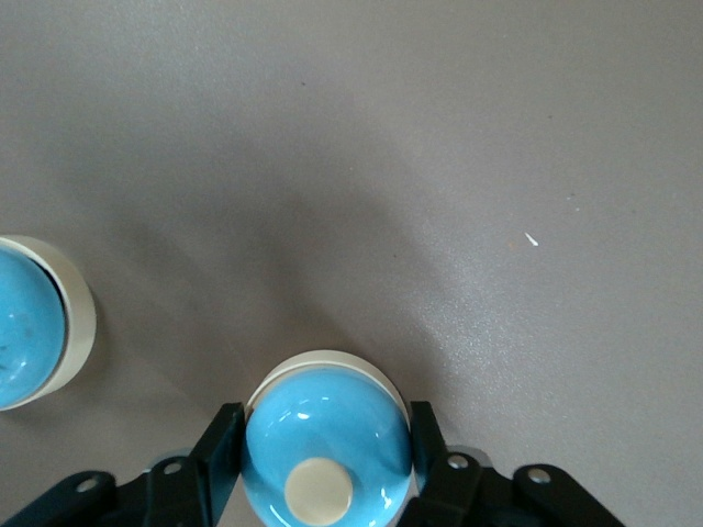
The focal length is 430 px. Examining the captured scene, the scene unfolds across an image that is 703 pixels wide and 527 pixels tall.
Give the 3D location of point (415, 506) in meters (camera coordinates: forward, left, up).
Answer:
(0.089, -0.013, -0.051)

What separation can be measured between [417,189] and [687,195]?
10.1cm

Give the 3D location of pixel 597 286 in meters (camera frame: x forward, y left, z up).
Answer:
(0.160, -0.092, -0.008)

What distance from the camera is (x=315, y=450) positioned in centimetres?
12.3

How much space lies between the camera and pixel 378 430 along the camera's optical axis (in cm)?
12.8

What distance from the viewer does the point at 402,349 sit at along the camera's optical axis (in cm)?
16.1

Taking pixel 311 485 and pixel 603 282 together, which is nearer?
pixel 311 485

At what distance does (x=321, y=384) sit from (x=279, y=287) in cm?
4.4

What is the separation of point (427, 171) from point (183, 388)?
0.404 feet

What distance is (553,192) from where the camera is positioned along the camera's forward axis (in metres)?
0.158

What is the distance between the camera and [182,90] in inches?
6.16

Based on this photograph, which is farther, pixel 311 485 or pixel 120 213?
pixel 120 213

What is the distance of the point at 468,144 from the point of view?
15.7 cm

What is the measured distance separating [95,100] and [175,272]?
0.232ft

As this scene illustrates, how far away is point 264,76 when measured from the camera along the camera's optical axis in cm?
15.6

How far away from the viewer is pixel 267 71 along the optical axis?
0.513 ft

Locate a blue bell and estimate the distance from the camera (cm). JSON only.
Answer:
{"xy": [325, 438], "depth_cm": 12.3}
